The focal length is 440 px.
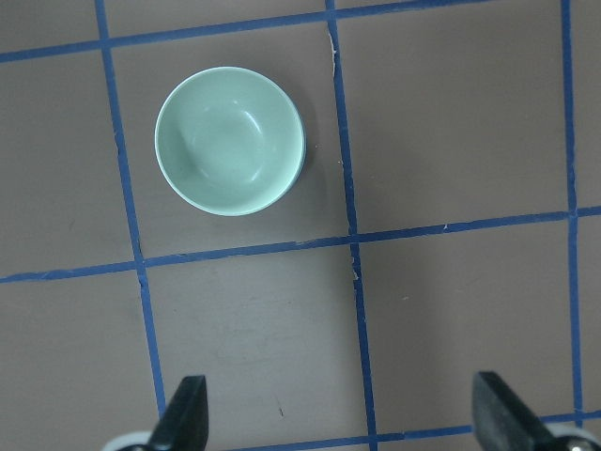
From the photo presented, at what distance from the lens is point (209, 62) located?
0.464 metres

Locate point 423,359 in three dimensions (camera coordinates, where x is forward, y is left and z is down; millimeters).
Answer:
(498, -138, 151)

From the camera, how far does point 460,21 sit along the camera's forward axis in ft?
1.493

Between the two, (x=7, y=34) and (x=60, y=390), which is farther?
(x=60, y=390)

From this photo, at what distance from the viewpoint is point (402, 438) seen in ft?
1.670

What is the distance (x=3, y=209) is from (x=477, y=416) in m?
0.525

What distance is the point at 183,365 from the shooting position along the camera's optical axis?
0.501m

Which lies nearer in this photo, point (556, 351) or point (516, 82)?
point (516, 82)

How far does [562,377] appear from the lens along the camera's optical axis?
0.499m

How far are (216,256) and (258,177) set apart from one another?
10.2 cm

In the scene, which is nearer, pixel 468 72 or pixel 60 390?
pixel 468 72

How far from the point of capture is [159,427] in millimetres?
113

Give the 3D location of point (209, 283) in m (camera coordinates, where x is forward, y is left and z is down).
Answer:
(0.490, 0.105, 0.063)

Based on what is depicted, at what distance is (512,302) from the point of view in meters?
0.489

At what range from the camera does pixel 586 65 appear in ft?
1.506

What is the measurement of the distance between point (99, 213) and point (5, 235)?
0.362 ft

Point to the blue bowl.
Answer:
[302,164]

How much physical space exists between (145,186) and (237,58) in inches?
6.71
